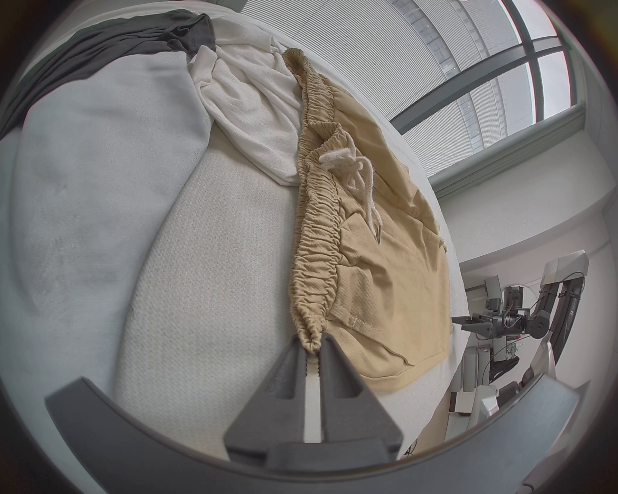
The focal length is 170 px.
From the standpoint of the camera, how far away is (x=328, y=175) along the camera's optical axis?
12.5 cm

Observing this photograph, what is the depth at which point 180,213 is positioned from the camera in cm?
7.3

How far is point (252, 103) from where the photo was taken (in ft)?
0.336

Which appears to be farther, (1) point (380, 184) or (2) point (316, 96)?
(1) point (380, 184)

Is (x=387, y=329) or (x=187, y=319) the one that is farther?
(x=387, y=329)

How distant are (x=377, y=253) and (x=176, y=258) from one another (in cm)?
13.7

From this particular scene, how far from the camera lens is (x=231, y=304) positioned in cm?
7.6

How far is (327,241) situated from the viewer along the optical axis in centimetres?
10.6

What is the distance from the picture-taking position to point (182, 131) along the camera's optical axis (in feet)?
0.235

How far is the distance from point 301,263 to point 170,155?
9.8 centimetres

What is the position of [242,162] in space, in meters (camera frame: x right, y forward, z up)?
(-0.048, 0.106, 0.061)

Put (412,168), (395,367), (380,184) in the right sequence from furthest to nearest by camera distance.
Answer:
(412,168), (380,184), (395,367)

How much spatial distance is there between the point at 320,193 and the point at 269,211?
0.037 metres

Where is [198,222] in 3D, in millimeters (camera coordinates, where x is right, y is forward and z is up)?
(-59, 78, 13)

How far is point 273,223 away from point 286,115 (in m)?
0.102

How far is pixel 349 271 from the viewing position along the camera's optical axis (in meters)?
0.108

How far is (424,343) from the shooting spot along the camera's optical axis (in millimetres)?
190

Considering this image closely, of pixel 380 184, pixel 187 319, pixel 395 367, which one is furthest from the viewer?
pixel 380 184

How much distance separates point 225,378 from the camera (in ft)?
0.199

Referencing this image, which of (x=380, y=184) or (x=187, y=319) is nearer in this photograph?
(x=187, y=319)

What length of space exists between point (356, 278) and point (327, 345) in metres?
0.052

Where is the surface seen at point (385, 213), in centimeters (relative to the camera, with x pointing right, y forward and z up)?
(9.8, 20.0, 4.5)

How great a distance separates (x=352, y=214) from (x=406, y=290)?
12.9 centimetres
